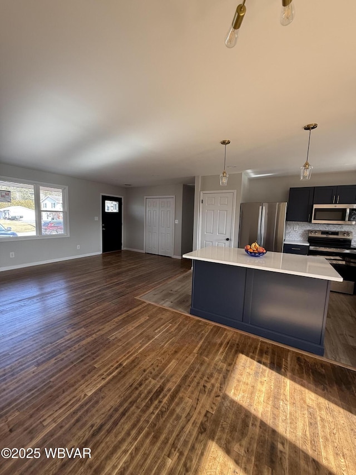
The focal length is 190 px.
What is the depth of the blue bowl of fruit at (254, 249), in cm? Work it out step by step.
Opposite edges: (244, 249), (265, 249)
Actual size ≈ 28.3 cm
Size in the image = 265 - 244 = 21 px
Depth = focal length · actual size / size in the image = 190 · 28.3 / 21 = 256.0 cm
